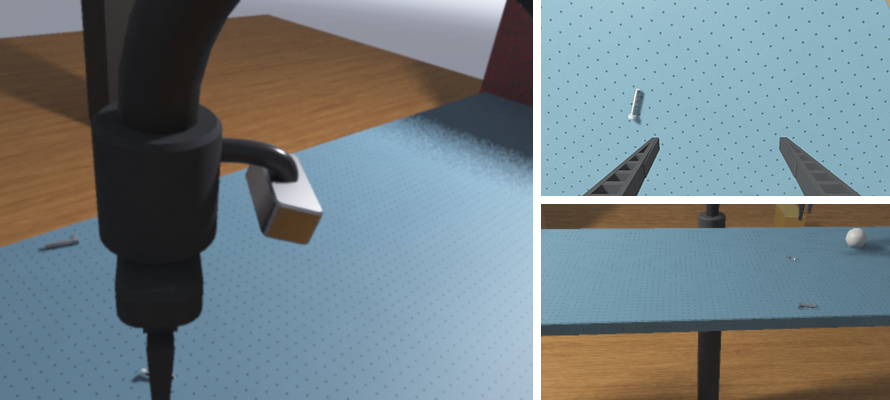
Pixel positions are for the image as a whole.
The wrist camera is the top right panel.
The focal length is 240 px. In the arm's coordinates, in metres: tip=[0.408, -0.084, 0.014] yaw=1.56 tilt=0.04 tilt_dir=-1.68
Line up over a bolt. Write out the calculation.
Bolt: pixel (634, 105)
Where the gripper would land: (721, 102)
Gap right in the image ~ -0.086 m
Gap up in the image ~ -0.002 m
Image right, in the arm's axes = (cos(yaw), sin(yaw)) = (cos(1.56), sin(1.56)) = (0.011, 1.000)
Image up, in the arm's axes = (-sin(yaw), cos(yaw)) = (-1.000, 0.011)
Move = gap right * image right + gap up * image up = -0.086 * (0.011, 1.000) + (-0.002) * (-1.000, 0.011) = (0.001, -0.086) m
New position = tip + move = (0.408, -0.084) + (0.001, -0.086) = (0.409, -0.170) m
Length of the move = sqrt(0.001**2 + (-0.086)**2) = 0.086 m
Lined up already (within 0.02 m)? 0.086 >= 0.02, so no
